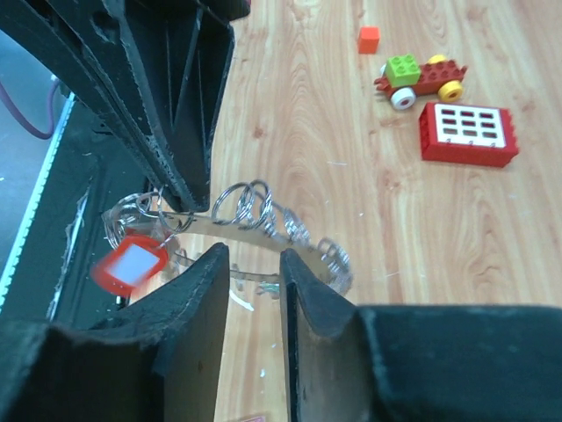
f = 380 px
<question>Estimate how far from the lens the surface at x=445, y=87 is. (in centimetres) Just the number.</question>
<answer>48.0</answer>
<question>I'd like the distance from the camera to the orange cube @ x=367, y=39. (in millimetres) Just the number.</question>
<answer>519</answer>
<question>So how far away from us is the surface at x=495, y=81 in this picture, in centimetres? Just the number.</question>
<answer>51.6</answer>
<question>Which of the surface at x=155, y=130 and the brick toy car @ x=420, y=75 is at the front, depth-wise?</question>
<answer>surface at x=155, y=130</answer>
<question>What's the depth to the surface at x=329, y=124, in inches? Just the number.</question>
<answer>18.9</answer>
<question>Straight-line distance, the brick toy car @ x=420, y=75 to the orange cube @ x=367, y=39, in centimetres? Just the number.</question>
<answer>10.5</answer>
